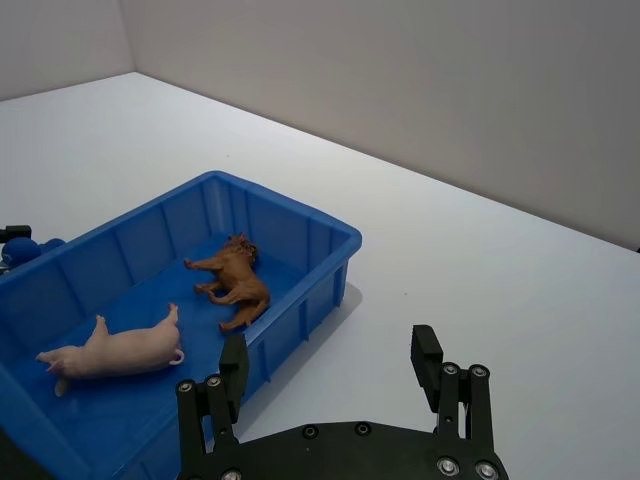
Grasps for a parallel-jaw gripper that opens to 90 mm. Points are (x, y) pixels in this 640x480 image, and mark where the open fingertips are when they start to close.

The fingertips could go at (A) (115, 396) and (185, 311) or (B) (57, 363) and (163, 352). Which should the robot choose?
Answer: A

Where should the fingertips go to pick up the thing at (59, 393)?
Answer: [[111, 397], [115, 323]]

